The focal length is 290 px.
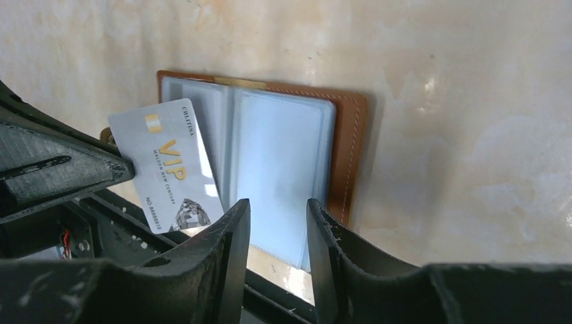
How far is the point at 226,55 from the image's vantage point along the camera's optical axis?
0.180 meters

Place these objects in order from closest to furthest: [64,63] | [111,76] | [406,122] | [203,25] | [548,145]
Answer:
[548,145] → [406,122] → [203,25] → [111,76] → [64,63]

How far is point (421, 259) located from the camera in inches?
5.40

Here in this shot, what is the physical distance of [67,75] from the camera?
12.34 inches

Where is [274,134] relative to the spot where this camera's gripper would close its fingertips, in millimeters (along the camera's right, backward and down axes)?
(-2, -12, -37)

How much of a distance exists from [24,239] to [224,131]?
0.344m

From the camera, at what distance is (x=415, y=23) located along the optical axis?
0.119 metres

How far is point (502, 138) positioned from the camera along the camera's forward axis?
0.361ft

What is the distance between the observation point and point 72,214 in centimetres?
36.3

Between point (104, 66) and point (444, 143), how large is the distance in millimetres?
285

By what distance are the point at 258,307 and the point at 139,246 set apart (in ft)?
0.508

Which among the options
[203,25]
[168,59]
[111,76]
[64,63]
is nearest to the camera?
[203,25]

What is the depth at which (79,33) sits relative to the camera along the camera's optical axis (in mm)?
279

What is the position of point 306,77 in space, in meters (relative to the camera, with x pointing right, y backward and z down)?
(0.011, -0.152, -0.045)

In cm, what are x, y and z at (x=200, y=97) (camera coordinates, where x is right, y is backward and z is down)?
(-5.4, -18.4, -4.2)

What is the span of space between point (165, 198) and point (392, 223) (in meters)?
0.143

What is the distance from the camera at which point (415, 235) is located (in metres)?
0.137

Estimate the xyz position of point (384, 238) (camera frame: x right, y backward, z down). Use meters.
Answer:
(0.049, -0.146, 0.037)

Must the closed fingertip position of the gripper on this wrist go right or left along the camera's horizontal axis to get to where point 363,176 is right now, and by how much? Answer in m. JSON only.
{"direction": "right", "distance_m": 0.043}

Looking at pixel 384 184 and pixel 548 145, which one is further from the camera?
pixel 384 184

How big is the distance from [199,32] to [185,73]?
0.030 metres

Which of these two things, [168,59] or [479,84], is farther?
[168,59]

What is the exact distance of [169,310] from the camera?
52 mm

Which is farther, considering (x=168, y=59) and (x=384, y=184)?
(x=168, y=59)

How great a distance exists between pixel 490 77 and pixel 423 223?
66 millimetres

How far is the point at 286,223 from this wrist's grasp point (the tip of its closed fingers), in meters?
0.026

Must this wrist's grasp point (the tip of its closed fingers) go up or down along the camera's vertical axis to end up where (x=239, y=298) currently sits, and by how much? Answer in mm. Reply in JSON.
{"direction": "down", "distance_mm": 32}
